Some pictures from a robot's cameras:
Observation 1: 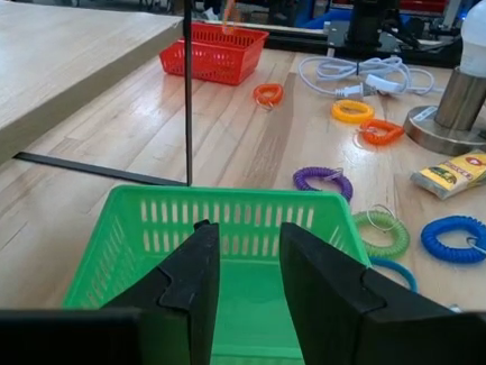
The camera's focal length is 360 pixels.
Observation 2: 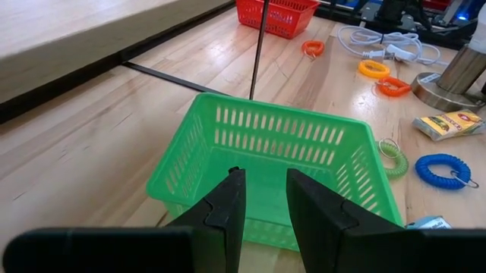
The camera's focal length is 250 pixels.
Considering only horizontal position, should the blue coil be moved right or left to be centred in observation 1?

left

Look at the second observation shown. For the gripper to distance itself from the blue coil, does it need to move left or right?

left

